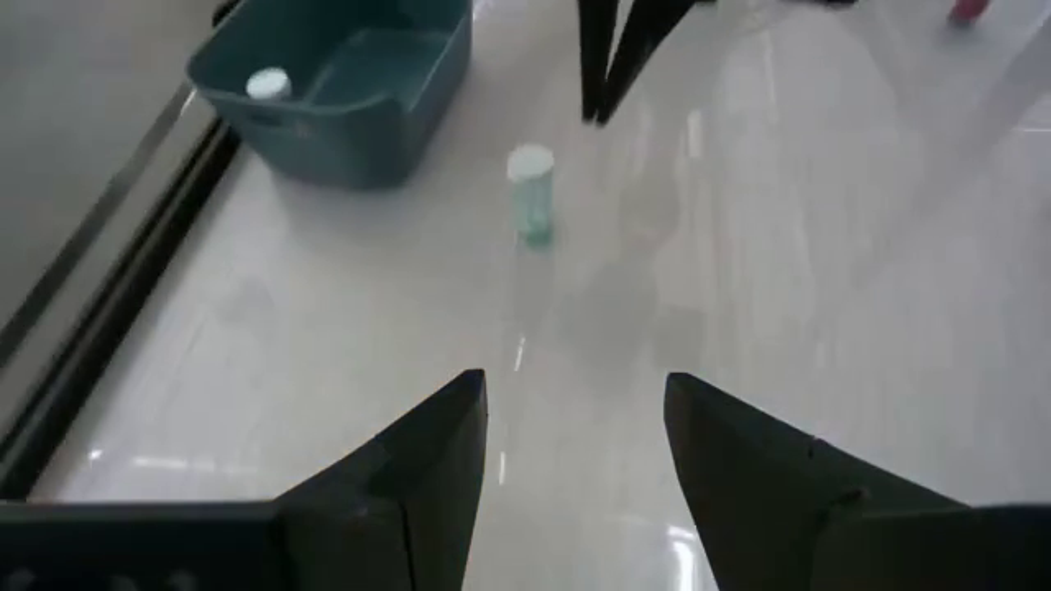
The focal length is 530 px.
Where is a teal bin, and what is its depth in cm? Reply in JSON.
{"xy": [337, 82], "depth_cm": 43.3}
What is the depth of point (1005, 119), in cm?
38.2
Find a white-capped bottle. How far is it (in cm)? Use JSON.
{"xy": [531, 194], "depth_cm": 30.4}
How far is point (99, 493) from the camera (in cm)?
27.2
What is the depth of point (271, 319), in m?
0.323
